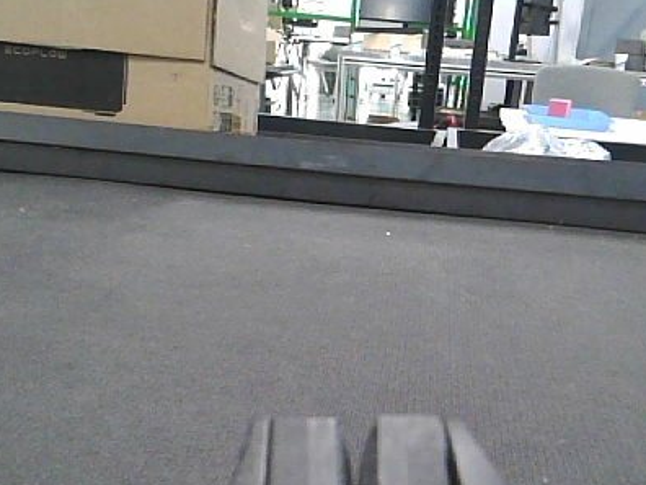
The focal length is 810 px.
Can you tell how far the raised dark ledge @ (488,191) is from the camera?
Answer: about 96.4 cm
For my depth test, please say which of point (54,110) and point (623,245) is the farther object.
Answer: point (54,110)
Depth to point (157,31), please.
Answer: about 101.3 cm
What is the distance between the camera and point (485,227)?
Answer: about 93.1 cm
